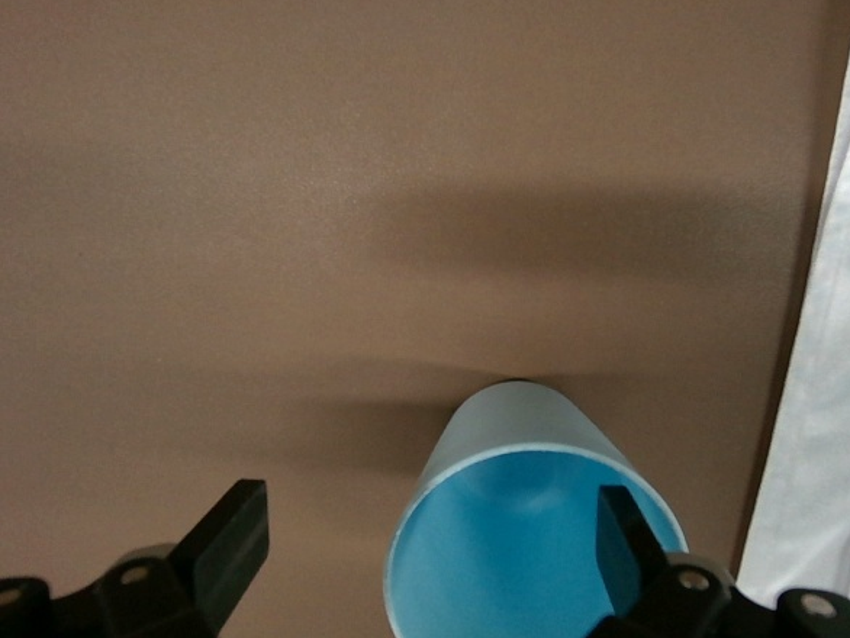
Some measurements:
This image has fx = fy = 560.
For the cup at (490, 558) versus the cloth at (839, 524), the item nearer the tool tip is the cup.
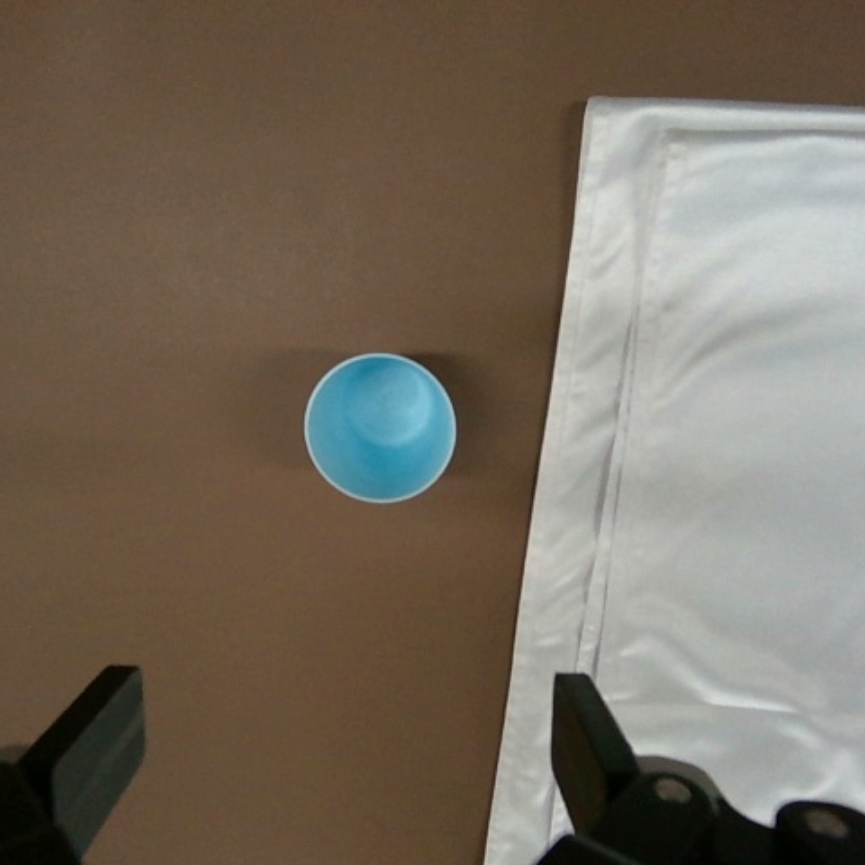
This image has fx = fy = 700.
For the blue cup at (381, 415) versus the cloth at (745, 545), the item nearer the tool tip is the blue cup.
